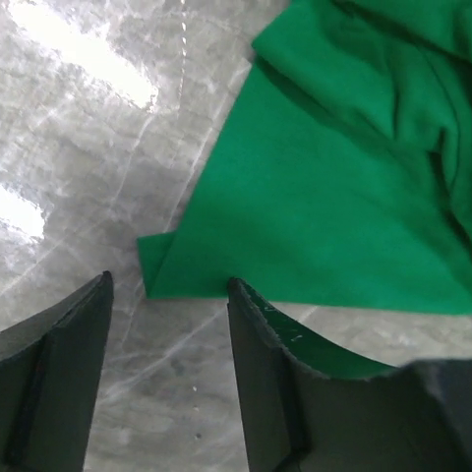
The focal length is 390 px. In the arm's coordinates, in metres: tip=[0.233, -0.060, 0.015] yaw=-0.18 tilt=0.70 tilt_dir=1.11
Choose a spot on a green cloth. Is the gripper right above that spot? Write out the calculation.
Green cloth: at (348, 189)
Where the gripper would land: (166, 279)
Offset right in the image ≈ 0.075 m
Offset up in the image ≈ 0.036 m
Image right, in the arm's axes = (cos(yaw), sin(yaw)) = (cos(-0.18), sin(-0.18)) = (0.984, -0.179)
Image up, in the arm's axes = (-sin(yaw), cos(yaw)) = (0.179, 0.984)
Move = offset right × image right + offset up × image up = 0.075 × (0.984, -0.179) + 0.036 × (0.179, 0.984) = (0.080, 0.022) m
Target = tip + move = (0.233, -0.060) + (0.080, 0.022) = (0.313, -0.038) m
Length of the move = √(0.080² + 0.022²) = 0.083 m
Lined up (within 0.02 m)? 0.083 ≥ 0.02, so no
